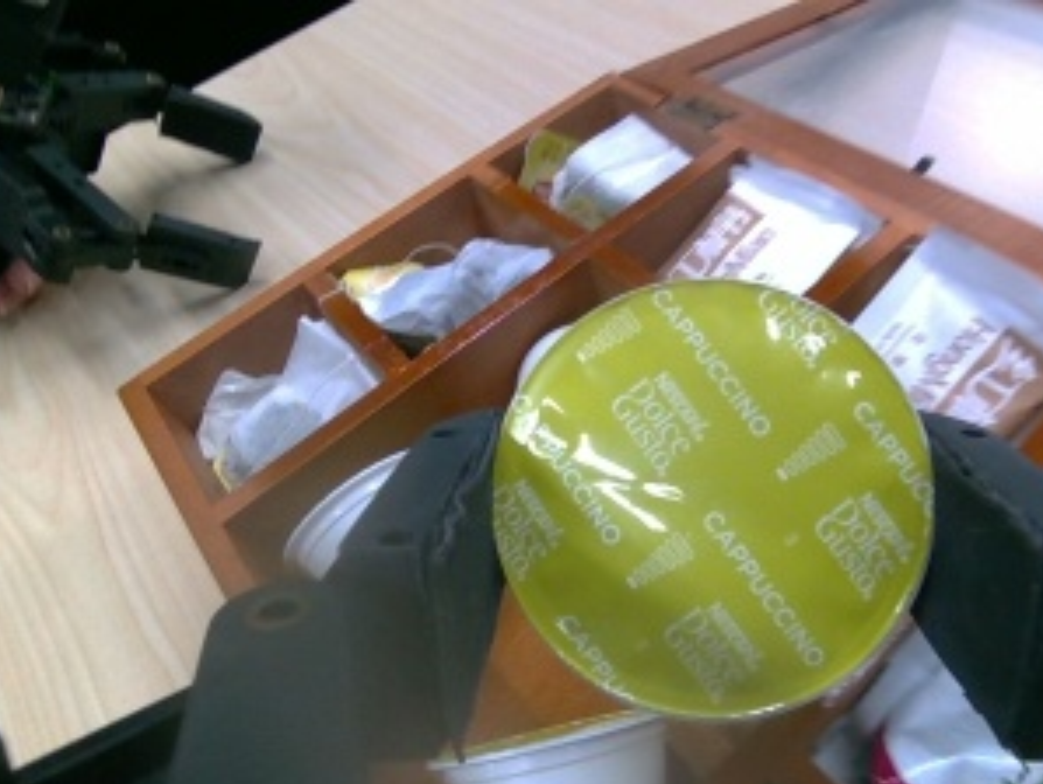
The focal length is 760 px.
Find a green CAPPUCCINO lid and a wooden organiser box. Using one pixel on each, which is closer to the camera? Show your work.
Green CAPPUCCINO lid: at (712, 467), depth: about 8.4 cm
Wooden organiser box: at (740, 761), depth: about 13.5 cm
Compare the depths: 8.4 < 13.5
Answer: green CAPPUCCINO lid
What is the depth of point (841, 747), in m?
0.152
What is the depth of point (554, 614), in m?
0.085
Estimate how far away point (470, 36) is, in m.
0.419
